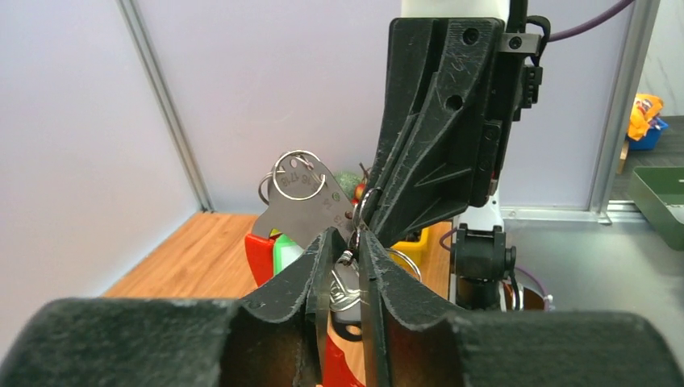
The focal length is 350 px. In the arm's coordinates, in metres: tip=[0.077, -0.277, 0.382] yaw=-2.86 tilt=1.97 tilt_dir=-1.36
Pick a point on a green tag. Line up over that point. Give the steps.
Green tag: at (288, 251)
Spot straight below the gripper: (345, 241)
Error right in the picture ≈ -0.029 m
Error up in the picture ≈ 0.011 m (as if seen from straight overhead; perspective puts the point's pixel below the landing spot)
Picture right, in the arm's axes = (cos(yaw), sin(yaw)) = (cos(-2.86), sin(-2.86)) = (-0.961, -0.278)
Picture up, in the arm's axes = (-sin(yaw), cos(yaw)) = (0.278, -0.961)
Move = error right · picture right + error up · picture up = -0.029 · (-0.961, -0.278) + 0.011 · (0.278, -0.961) = (0.031, -0.003) m
Goal = tip + move = (0.077, -0.277) + (0.031, -0.003) = (0.108, -0.280) m
Length of the move = √(0.031² + (-0.003)²) = 0.031 m
Lined up before the move (within 0.02 m)? 0.031 ≥ 0.02, so no
